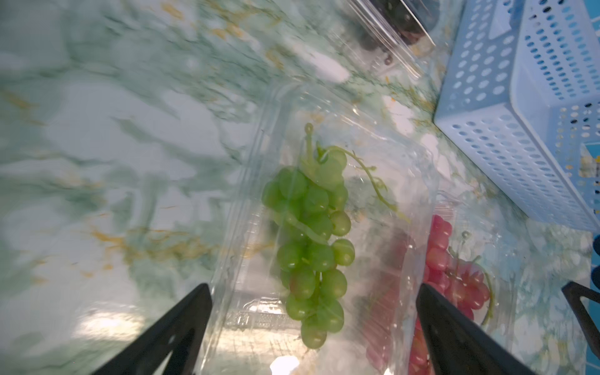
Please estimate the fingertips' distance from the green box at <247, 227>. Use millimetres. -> 84
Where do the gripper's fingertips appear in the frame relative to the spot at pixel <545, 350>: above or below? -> above
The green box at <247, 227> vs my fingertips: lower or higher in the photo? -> higher
